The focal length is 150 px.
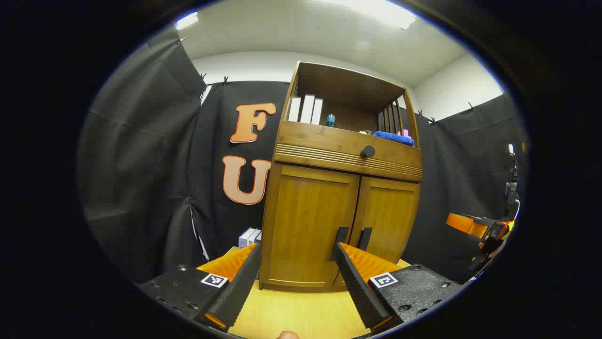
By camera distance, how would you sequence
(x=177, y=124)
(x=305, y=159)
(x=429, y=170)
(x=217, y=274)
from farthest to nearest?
(x=429, y=170) → (x=177, y=124) → (x=305, y=159) → (x=217, y=274)

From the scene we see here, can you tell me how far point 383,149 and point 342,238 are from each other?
1.162 ft

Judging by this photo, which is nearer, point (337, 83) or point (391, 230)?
point (391, 230)

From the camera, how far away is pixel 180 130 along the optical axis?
666 mm

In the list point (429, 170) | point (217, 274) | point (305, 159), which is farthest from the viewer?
point (429, 170)

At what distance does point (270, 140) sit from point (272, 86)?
48.9cm

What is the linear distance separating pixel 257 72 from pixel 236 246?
59.79 inches

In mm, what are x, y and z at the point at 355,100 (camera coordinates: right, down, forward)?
(341, -498, 780)

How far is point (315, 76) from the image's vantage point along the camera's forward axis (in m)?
0.64

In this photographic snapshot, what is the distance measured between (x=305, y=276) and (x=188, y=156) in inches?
38.11

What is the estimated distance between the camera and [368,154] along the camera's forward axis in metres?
0.41

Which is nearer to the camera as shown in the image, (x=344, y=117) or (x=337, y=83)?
(x=337, y=83)

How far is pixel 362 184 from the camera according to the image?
44.6 centimetres

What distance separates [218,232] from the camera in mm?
860

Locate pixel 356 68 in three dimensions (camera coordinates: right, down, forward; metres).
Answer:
(0.663, -1.384, 1.284)

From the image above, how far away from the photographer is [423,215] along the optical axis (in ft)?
2.74

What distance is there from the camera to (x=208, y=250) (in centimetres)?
83.1

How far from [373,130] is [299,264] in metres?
0.92

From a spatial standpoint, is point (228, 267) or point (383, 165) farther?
point (383, 165)

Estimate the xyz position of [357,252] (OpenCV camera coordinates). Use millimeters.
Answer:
(56, 88, 120)

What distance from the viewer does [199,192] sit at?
806mm

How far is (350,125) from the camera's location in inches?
33.42

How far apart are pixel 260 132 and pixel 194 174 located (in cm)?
52.6
